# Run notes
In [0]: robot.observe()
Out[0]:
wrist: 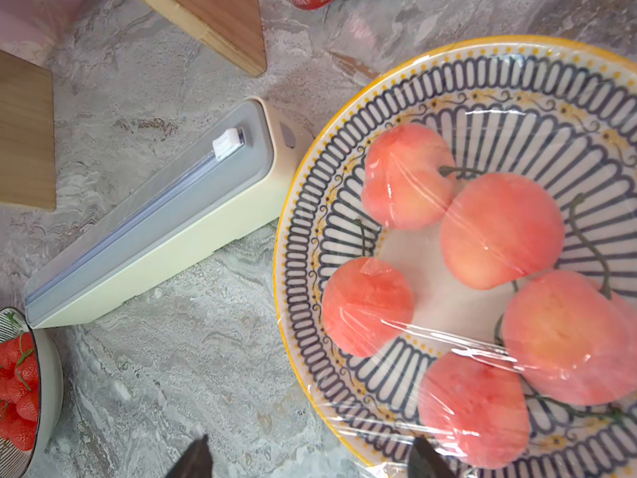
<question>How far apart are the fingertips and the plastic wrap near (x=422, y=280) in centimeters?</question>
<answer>13.9 centimetres</answer>
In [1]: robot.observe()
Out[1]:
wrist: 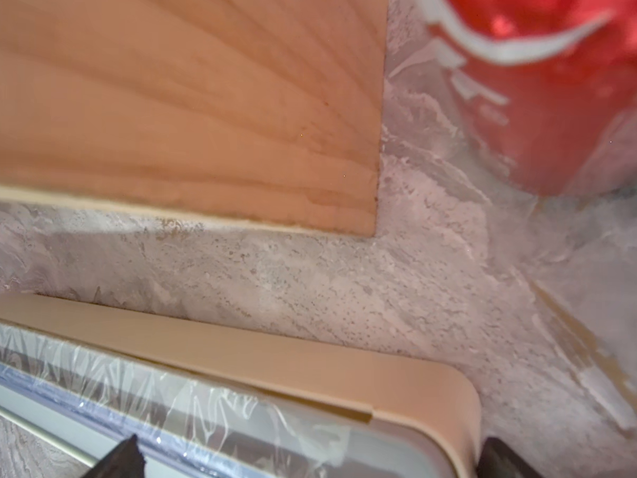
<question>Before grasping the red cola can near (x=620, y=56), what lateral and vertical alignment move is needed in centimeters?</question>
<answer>right by 3.3 centimetres; up by 8.9 centimetres</answer>
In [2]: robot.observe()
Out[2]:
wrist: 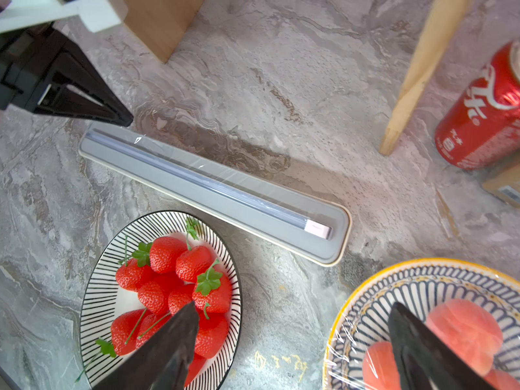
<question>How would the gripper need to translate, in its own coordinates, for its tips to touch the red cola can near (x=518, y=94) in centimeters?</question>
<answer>right by 14.7 centimetres; up by 7.7 centimetres; forward by 9.2 centimetres</answer>
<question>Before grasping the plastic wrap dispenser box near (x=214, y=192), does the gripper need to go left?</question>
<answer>yes</answer>
